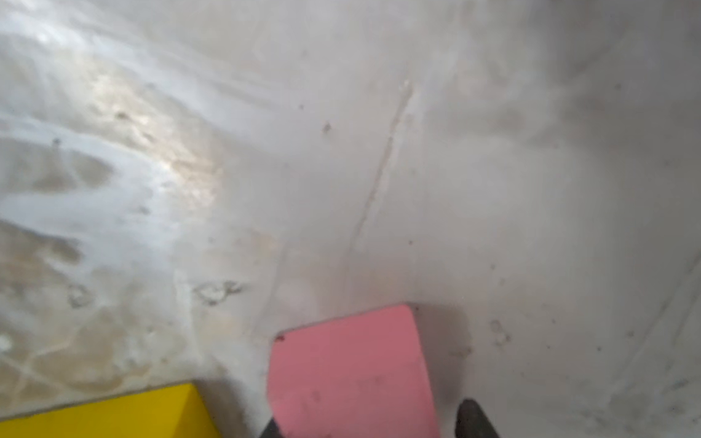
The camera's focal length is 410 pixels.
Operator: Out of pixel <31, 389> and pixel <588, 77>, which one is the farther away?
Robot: pixel <31, 389>
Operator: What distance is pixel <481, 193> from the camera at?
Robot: around 0.075 m
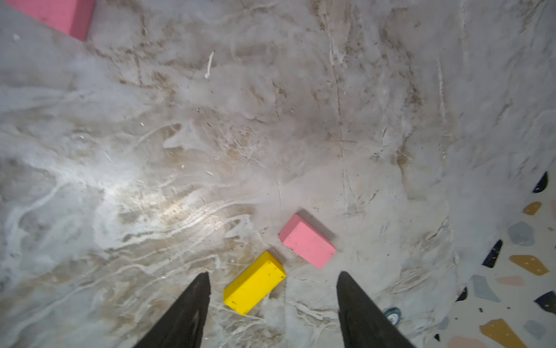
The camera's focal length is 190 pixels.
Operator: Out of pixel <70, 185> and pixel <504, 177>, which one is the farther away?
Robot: pixel <504, 177>
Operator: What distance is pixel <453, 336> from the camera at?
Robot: around 0.378 m
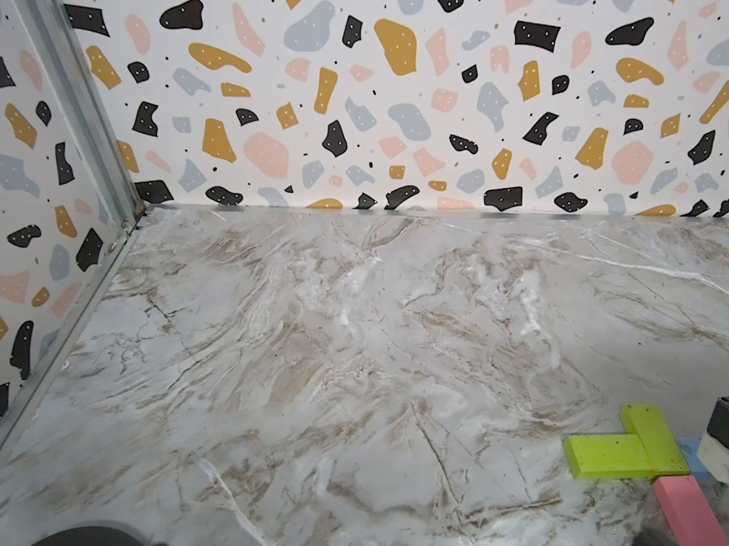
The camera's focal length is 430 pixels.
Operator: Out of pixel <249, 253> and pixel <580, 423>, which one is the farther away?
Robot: pixel <249, 253>
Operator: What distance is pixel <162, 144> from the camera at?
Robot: around 0.556 m
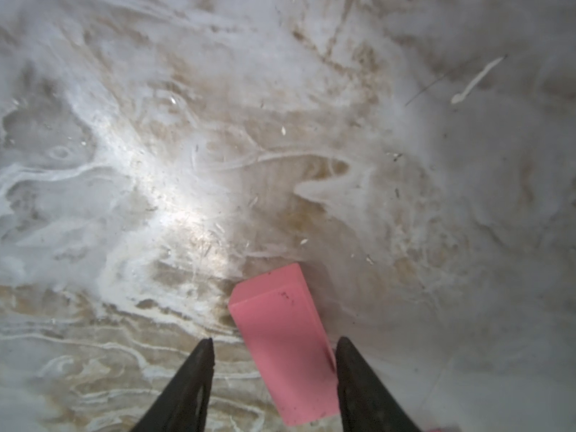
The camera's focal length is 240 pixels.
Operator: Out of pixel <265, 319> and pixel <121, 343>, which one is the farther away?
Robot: pixel <121, 343>
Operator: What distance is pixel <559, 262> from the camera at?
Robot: around 0.101 m
